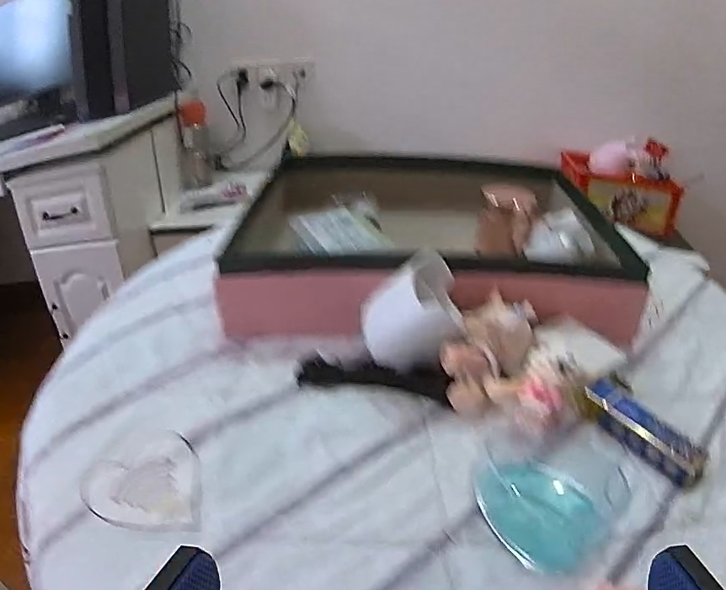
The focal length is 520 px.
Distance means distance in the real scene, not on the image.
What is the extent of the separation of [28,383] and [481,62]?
1.672 meters

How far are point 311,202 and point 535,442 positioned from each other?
1.157 feet

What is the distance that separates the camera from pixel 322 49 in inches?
54.67

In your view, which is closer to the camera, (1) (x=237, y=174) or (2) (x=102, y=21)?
(2) (x=102, y=21)

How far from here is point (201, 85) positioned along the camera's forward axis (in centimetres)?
145.4

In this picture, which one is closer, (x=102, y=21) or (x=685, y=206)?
(x=102, y=21)

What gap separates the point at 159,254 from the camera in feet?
4.320

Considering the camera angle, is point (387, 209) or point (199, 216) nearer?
point (387, 209)

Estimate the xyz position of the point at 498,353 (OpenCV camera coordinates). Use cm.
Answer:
(7.5, 3.2, 28.0)

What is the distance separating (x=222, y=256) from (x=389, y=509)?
184 mm

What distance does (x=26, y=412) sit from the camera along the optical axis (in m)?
1.304

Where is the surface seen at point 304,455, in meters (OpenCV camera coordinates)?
(-0.030, 0.077, 0.245)

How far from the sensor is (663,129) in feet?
4.475

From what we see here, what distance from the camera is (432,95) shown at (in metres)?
1.425

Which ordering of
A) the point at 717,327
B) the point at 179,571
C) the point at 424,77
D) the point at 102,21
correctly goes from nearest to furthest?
the point at 179,571 → the point at 717,327 → the point at 102,21 → the point at 424,77

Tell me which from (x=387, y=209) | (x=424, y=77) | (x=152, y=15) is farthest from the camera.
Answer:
(x=424, y=77)

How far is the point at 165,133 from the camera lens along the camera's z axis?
4.351 feet

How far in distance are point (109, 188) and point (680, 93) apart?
5.183 feet

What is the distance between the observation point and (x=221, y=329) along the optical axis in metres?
0.337

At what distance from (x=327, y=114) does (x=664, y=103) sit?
101.1 centimetres

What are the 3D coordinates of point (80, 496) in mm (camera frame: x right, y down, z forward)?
(-148, 93, 222)

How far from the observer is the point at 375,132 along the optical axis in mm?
1495

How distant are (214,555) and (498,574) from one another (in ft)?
0.398
